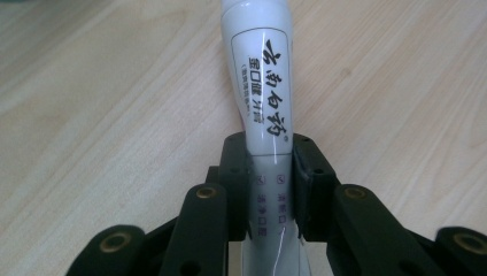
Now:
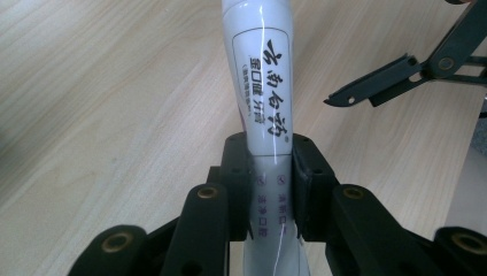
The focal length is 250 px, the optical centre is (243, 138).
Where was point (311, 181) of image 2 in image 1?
on the gripper
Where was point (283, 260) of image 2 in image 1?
moved
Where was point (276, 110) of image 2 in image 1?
moved
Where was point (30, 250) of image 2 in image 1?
[108, 83]
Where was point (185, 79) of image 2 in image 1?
out of view
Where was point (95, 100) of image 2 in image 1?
out of view
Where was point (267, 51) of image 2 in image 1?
moved
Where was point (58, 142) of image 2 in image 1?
out of view
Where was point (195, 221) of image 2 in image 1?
on the gripper
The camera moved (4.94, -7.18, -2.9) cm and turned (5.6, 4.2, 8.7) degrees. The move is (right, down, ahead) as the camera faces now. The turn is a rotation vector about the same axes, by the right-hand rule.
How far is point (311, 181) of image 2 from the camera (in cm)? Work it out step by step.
In image 1: it moves with the camera, so can't triangulate
Estimated depth ≈ 7.5 cm
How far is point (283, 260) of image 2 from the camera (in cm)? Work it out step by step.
In image 1: it moved, so can't triangulate
Estimated depth ≈ 8.7 cm
